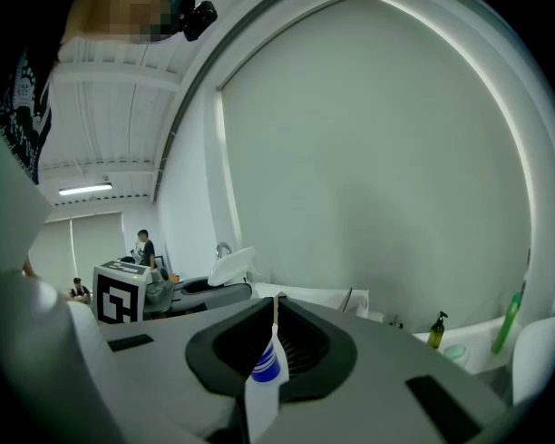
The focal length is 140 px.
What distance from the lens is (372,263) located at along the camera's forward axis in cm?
47.1

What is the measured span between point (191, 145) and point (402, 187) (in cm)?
148.9

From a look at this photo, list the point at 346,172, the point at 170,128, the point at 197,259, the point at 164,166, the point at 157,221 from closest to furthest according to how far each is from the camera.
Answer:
the point at 346,172, the point at 197,259, the point at 170,128, the point at 164,166, the point at 157,221

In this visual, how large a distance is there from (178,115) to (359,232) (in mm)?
2270

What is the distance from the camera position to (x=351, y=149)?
481mm

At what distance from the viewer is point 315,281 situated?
638 millimetres

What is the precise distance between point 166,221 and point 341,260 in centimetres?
275.0

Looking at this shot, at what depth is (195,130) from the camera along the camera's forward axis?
38.42 inches

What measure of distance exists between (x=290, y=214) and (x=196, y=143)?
39.20 inches

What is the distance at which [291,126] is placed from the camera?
634 millimetres

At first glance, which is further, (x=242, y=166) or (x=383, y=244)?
(x=242, y=166)

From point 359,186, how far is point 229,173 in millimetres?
869

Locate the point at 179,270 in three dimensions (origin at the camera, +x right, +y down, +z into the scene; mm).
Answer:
(-1543, 747, 1807)

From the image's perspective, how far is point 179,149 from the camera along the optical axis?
1333 mm

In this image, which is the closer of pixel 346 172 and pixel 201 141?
pixel 346 172

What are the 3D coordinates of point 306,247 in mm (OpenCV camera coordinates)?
(144, 124, 652)

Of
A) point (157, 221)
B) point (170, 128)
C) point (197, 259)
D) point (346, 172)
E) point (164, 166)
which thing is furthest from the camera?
point (157, 221)

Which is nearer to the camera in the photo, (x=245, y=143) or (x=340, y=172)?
(x=340, y=172)

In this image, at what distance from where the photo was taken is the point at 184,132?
1202 millimetres

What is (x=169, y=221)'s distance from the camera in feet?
6.235

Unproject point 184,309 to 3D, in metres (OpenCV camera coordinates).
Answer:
(-0.099, 0.092, 0.113)

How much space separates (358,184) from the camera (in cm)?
48.4

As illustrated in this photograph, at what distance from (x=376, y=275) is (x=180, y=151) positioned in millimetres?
1987
